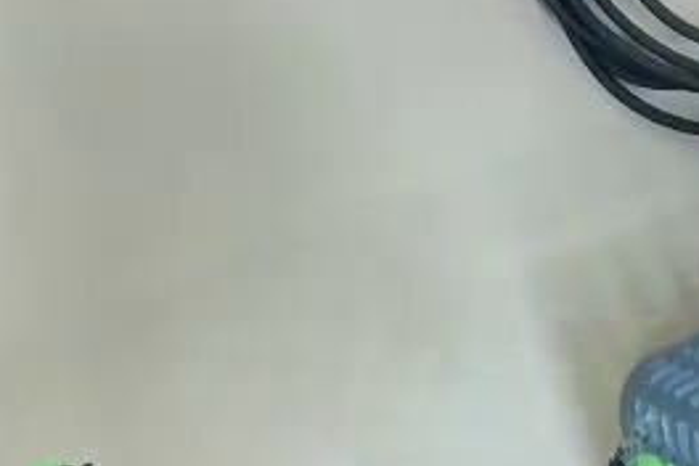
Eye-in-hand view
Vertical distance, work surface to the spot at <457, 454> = 0.000 metres
